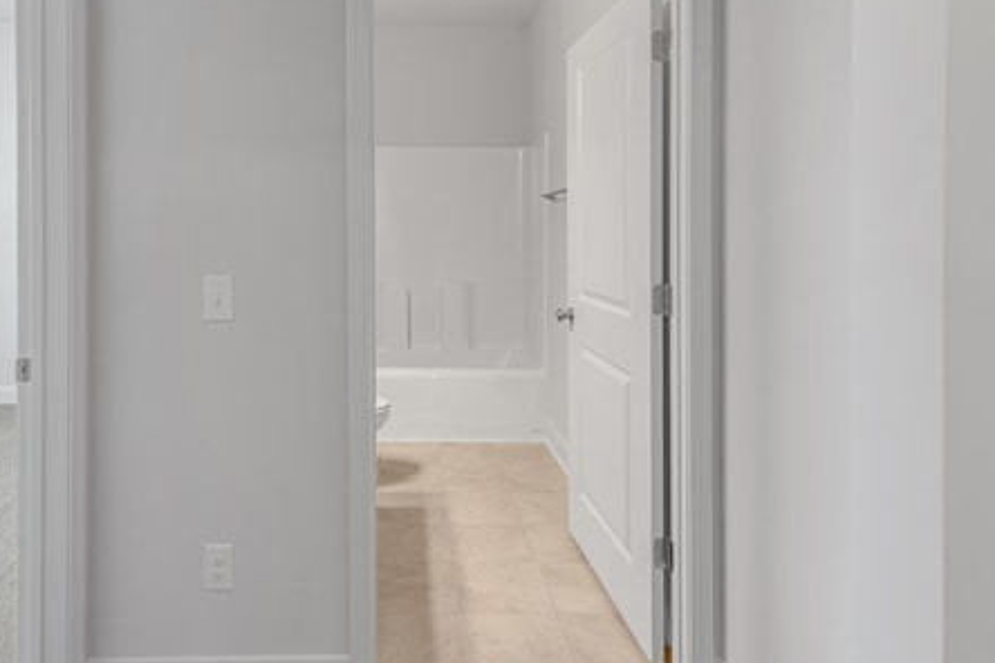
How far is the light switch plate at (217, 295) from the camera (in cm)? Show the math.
Edge pixels: (217, 273), (217, 322)
Real span ~ 12.7 cm
Span in pixels = 322 - 273 = 49 px
Focal length ~ 890 px
Depth = focal length * real span / span in pixels = 890 * 12.7 / 49 = 230.7 cm
